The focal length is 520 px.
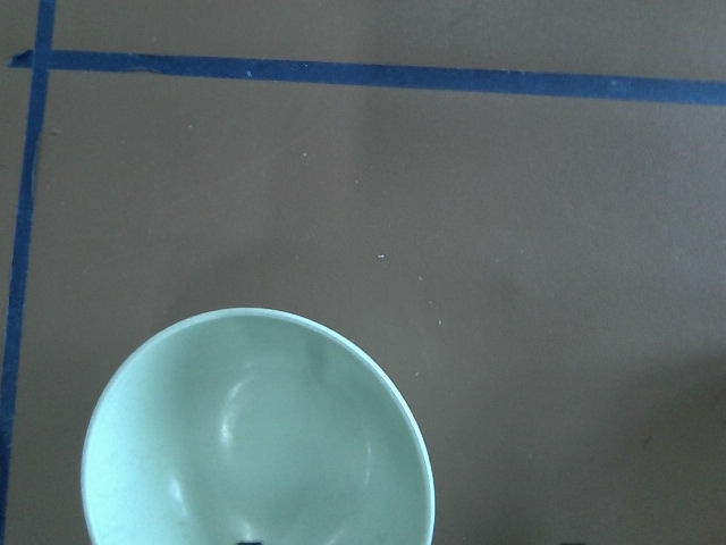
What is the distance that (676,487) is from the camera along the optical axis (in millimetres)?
222

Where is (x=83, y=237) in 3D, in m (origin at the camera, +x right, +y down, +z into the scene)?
(-0.143, -0.017, 0.266)

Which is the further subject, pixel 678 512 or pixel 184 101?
pixel 184 101

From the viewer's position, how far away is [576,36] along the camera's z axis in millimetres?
227

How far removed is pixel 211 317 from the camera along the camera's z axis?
210mm

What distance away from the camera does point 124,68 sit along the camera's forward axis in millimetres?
262

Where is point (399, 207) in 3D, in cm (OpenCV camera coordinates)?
(1.6, -2.9, 24.0)

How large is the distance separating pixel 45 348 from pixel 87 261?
2.00 inches

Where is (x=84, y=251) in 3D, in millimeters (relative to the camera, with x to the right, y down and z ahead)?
(-142, -10, 266)

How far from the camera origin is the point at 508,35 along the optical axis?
232mm

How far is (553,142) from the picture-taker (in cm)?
22.9

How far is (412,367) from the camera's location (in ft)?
0.787

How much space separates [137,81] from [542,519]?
281mm

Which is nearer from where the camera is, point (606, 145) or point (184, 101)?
point (606, 145)

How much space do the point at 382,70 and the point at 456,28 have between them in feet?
0.122

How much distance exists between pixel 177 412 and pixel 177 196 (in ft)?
0.337

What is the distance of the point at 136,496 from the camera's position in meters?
0.225

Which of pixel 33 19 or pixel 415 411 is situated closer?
pixel 415 411

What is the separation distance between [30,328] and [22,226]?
0.175ft

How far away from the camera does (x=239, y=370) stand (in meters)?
0.237

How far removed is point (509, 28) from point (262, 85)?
116 millimetres
